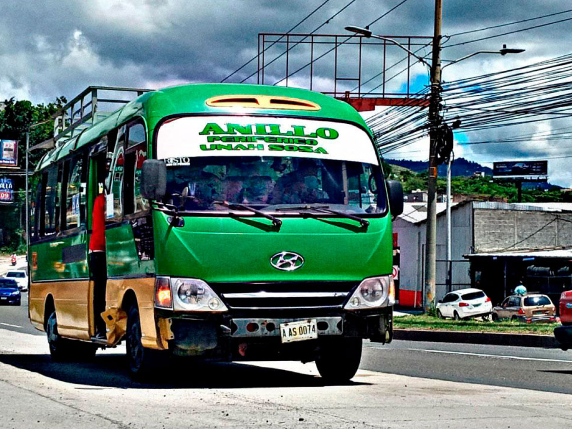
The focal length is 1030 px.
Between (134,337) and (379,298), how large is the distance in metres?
2.71

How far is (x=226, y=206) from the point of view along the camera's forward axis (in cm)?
1028

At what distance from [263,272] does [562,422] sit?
3.33 meters

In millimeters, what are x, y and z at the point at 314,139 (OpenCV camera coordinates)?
(302, -804, 10965)

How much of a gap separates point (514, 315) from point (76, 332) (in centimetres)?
2681

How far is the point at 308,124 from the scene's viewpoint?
11.1 m

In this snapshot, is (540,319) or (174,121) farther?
(540,319)

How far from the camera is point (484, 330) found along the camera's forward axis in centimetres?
2645

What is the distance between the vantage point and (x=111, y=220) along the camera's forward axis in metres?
12.1

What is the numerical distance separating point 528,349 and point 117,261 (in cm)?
1230

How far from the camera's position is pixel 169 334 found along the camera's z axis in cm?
1000

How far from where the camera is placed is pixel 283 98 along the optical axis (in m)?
11.3

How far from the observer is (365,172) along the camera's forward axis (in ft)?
36.3

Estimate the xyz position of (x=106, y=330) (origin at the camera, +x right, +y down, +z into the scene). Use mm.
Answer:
(-2143, 1383, 12242)

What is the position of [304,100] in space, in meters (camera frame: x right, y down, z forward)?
(0.21, -1.25, 11.33)

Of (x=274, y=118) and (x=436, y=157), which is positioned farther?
(x=436, y=157)

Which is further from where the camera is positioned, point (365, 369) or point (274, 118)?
point (365, 369)

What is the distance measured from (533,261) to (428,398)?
116ft

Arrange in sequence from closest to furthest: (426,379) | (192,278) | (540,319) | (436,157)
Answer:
(192,278) → (426,379) → (436,157) → (540,319)

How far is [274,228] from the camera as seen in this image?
10242mm

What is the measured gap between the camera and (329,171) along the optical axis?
10.9 metres

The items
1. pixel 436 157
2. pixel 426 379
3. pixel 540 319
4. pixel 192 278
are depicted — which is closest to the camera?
pixel 192 278

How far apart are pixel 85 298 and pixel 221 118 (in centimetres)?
383
